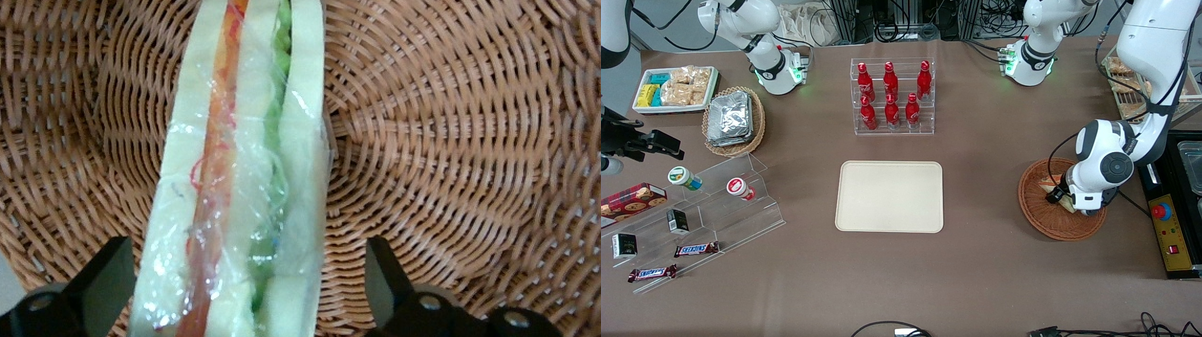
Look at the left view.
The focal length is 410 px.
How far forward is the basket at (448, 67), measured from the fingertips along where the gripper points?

About 0.018 metres, forward only.

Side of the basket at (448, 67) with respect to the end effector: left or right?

Confirmed: right.

